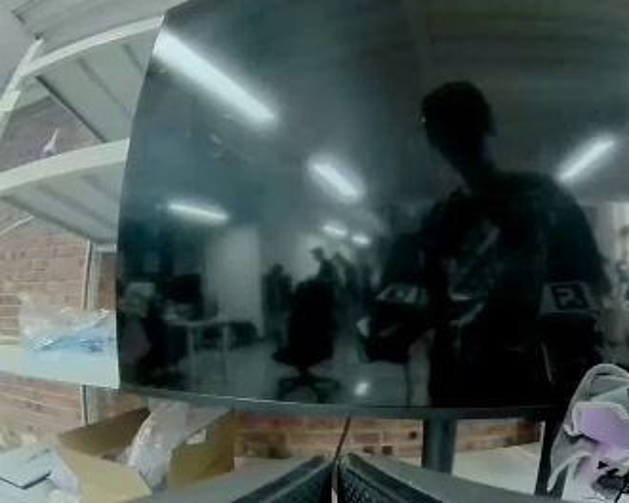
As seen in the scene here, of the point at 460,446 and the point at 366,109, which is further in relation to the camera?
the point at 460,446

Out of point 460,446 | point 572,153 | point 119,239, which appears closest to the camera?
point 572,153

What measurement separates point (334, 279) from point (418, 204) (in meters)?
0.131

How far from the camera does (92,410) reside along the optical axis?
977 mm

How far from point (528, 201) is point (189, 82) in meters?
0.520

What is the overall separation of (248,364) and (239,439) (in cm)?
96.7

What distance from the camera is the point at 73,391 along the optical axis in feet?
3.382

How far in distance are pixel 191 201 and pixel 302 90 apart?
213mm

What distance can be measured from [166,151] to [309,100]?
225 mm

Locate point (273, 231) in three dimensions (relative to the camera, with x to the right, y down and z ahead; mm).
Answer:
(-50, -25, 357)

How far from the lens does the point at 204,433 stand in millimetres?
558

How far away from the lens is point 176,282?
1.234 ft

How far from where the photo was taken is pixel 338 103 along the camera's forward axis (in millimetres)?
372

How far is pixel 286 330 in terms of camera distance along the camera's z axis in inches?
13.01

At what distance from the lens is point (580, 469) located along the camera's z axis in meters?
0.171

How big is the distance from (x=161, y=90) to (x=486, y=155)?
50.9 centimetres

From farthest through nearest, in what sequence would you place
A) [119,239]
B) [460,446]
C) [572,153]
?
1. [460,446]
2. [119,239]
3. [572,153]

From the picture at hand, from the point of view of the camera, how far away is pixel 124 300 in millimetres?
392

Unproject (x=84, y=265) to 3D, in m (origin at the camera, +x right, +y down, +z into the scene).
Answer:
(-1.035, 0.021, 1.128)

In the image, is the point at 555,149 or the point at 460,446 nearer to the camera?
the point at 555,149

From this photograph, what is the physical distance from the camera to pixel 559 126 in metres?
0.300

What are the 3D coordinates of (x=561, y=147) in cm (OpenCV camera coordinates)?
(30.6, -14.8, 29.5)
